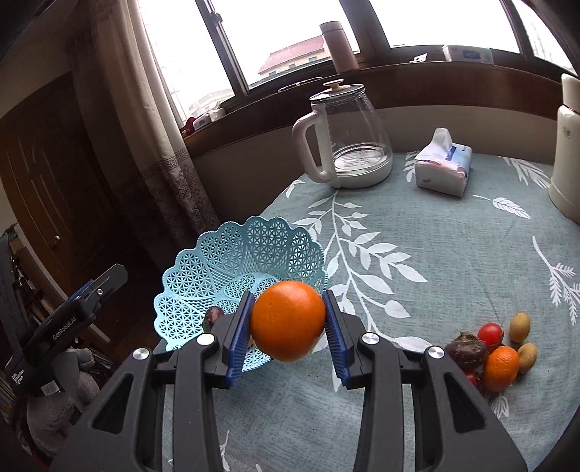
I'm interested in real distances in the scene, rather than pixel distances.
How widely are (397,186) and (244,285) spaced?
12.38 inches

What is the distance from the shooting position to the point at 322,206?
392 millimetres

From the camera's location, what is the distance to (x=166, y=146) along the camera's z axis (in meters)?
0.772

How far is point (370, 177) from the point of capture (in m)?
0.392

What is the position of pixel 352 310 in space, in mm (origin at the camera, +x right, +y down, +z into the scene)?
(70, 76, 226)

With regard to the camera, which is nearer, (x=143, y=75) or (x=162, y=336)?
(x=162, y=336)

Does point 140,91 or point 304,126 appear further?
point 140,91

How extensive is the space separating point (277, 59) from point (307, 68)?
0.452ft

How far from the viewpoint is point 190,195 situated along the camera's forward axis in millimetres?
897

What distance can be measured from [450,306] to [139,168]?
1.204 metres

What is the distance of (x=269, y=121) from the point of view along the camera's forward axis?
0.645 m

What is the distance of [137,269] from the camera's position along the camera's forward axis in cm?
142.3

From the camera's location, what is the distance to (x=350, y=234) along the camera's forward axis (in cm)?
31.5

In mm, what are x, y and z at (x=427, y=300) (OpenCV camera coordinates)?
(147, 64, 196)

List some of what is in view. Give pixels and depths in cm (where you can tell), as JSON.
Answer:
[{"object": "tissue pack", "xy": [444, 163], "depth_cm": 28.4}, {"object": "cream thermos", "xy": [567, 145]}, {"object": "light blue lattice basket", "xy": [236, 251], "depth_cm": 31.9}, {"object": "dark fruit", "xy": [467, 349]}, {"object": "glass kettle", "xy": [348, 138]}]

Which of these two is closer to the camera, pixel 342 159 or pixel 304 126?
pixel 304 126

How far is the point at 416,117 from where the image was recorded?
1.428ft

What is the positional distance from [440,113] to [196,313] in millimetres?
660
